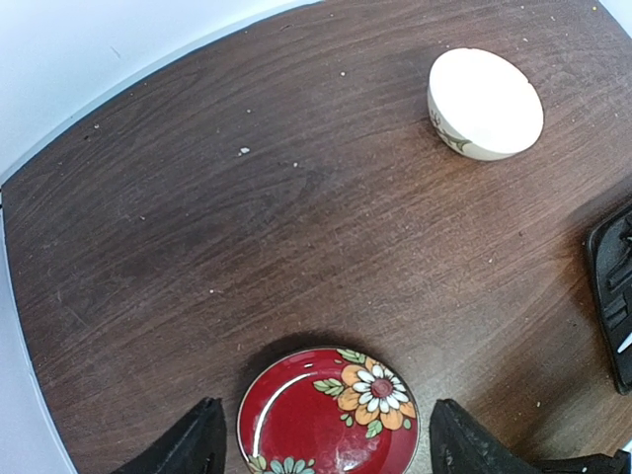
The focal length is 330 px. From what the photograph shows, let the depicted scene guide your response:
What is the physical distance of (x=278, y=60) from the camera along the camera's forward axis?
341 millimetres

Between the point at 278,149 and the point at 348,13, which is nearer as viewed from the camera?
the point at 278,149

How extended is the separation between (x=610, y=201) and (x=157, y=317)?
20.92 inches

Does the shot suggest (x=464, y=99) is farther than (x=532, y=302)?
No

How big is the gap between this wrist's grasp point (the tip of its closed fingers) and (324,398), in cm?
19.3

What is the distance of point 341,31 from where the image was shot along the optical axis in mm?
348

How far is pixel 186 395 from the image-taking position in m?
0.28

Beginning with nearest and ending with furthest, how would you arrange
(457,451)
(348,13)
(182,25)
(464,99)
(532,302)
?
(457,451)
(464,99)
(532,302)
(182,25)
(348,13)

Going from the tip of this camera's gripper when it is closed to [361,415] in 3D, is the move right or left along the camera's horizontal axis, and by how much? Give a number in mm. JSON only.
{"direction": "right", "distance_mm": 32}

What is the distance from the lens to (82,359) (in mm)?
285

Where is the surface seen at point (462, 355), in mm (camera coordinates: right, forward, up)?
(128, 280, -101)

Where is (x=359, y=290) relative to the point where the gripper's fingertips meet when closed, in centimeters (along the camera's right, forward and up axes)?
(3.1, 20.0, 1.4)

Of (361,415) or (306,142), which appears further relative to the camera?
(306,142)

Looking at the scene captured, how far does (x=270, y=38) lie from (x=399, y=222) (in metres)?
0.27

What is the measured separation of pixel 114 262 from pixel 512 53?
54.5cm

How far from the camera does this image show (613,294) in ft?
0.89

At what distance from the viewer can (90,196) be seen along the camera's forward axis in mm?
318

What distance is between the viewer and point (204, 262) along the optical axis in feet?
0.99

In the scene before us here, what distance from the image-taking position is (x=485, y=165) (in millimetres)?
313

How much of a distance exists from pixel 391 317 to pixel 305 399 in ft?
0.34

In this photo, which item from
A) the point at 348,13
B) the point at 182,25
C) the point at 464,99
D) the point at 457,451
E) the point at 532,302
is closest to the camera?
the point at 457,451

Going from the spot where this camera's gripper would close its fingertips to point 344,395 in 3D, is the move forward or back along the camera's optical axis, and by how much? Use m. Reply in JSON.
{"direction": "forward", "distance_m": 0.177}

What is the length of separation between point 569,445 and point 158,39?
687 mm

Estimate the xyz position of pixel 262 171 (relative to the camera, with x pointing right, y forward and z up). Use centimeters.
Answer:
(-6.1, 31.6, 7.4)

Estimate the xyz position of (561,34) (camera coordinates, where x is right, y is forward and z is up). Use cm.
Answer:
(36.9, 35.3, 33.1)

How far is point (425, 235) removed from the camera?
0.987 feet

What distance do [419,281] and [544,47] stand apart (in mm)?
394
